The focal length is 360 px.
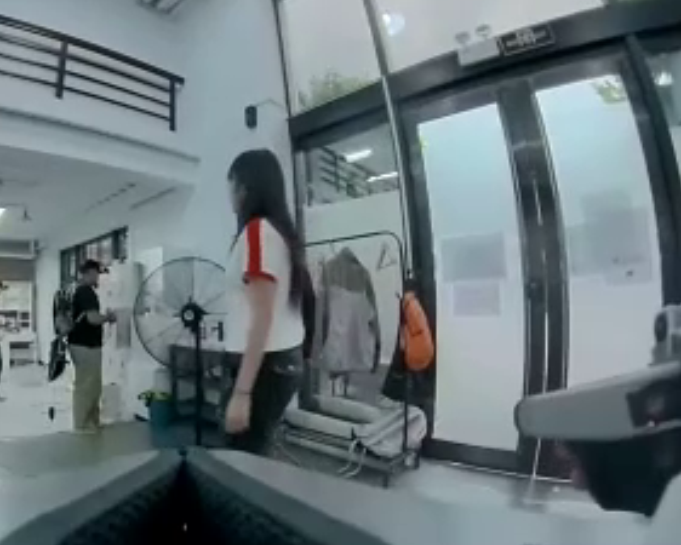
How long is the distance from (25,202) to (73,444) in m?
3.330

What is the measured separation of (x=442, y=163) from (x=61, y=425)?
402.7 cm

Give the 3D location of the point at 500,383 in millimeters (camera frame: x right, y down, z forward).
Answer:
(1058, 692, 2446)

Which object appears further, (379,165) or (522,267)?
(379,165)

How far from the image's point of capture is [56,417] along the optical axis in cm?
284.2

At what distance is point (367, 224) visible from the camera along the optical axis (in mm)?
2910

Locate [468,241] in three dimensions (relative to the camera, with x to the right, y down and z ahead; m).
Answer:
(0.862, -0.206, 2.605)

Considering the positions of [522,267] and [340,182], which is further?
[340,182]

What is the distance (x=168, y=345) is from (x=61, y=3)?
3537 mm

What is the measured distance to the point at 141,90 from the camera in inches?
124.04

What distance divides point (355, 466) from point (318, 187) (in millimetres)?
2162

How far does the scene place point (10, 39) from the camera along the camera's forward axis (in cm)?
190.9

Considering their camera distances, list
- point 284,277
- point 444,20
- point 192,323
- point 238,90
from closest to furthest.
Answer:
point 284,277 → point 192,323 → point 444,20 → point 238,90

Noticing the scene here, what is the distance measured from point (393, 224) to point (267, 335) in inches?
73.98

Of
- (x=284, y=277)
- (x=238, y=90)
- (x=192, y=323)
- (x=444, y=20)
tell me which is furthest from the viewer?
(x=238, y=90)

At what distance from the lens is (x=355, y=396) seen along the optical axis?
3.051 meters

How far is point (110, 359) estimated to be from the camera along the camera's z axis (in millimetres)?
3385

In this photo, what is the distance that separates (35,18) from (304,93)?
262.0 centimetres

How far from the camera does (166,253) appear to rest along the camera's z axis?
10.499 feet

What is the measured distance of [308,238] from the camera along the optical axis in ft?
10.240

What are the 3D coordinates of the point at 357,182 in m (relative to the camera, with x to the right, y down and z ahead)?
(0.150, -0.705, 2.997)

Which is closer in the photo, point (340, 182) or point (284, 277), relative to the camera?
point (284, 277)

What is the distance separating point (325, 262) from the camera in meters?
2.349
